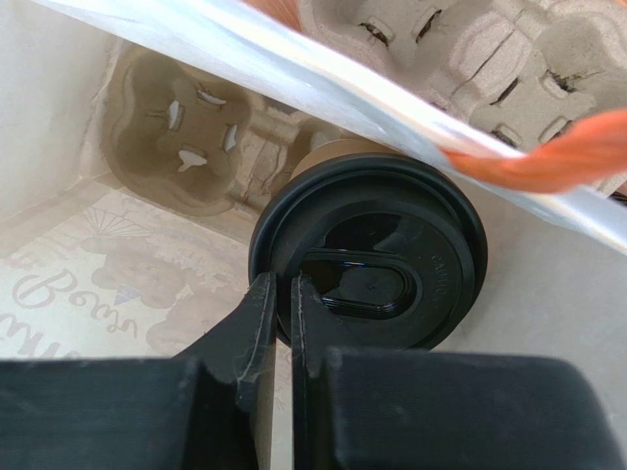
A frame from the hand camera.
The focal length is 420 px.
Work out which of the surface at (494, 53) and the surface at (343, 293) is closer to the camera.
The surface at (343, 293).
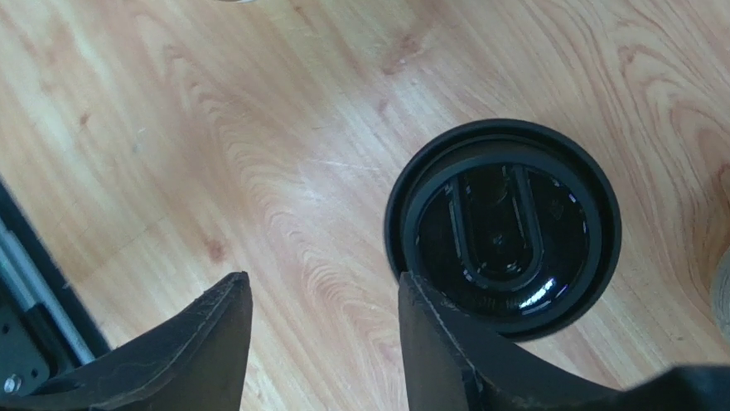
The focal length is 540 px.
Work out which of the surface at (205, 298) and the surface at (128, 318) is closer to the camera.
The surface at (205, 298).
